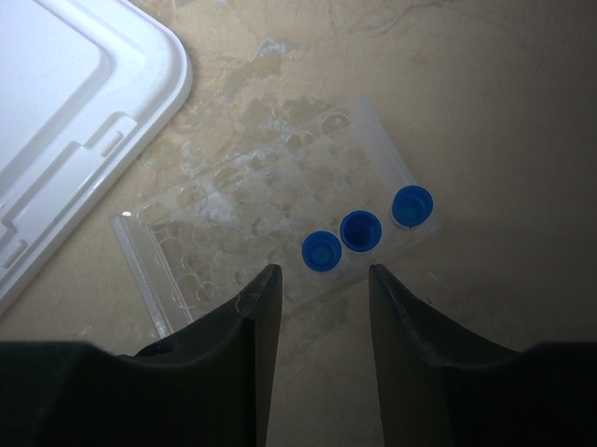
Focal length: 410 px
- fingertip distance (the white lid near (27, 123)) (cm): 18.7
